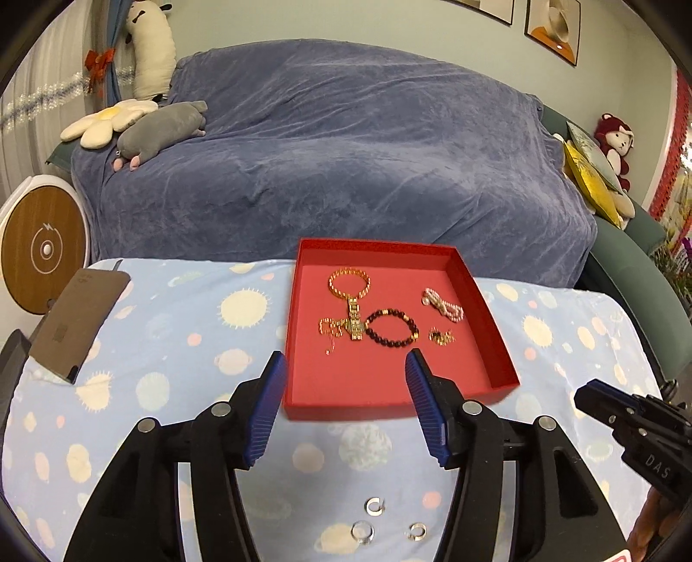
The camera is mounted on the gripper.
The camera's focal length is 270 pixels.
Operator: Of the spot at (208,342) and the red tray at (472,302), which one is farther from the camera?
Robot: the red tray at (472,302)
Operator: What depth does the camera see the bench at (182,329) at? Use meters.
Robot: 0.292 m
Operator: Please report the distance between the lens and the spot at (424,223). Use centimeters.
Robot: 77.7 cm
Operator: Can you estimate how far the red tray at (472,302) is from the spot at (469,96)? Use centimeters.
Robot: 123.0 cm
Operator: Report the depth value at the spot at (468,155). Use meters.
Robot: 0.928 m
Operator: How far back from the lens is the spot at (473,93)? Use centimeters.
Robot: 95.9 cm
